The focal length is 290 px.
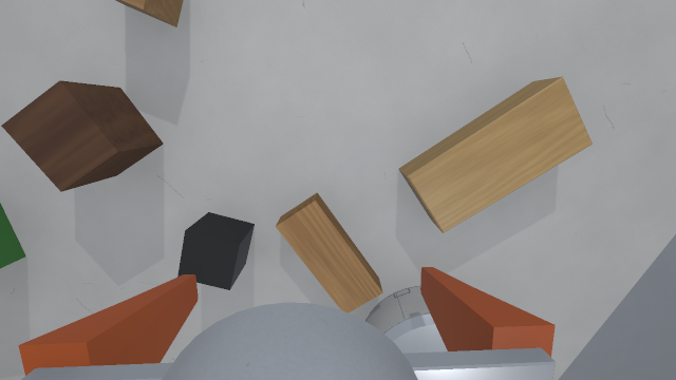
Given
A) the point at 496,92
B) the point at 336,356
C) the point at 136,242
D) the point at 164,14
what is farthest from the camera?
the point at 136,242

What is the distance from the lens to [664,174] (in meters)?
0.175

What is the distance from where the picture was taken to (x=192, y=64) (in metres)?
0.157

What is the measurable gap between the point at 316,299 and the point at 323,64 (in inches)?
5.83

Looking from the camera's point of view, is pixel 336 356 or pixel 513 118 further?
pixel 513 118

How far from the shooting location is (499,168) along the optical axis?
15.0 centimetres

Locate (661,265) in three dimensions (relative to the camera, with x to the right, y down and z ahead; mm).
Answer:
(981, 229, 874)

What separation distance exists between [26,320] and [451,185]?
11.56 inches

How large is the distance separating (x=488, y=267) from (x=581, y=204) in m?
0.068

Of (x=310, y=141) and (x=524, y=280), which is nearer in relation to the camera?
(x=310, y=141)

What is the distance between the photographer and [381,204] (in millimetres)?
179

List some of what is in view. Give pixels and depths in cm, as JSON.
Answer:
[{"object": "block", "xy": [330, 253], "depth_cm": 16.9}]

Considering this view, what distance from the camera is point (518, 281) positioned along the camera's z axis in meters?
0.193

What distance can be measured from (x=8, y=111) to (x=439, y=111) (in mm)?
244

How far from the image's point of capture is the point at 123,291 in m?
0.194

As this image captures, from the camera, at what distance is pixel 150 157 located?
17.0 centimetres

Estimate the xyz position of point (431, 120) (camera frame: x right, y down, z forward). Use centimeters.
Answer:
(5.4, -4.0, 16.6)

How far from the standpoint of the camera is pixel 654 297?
0.902m
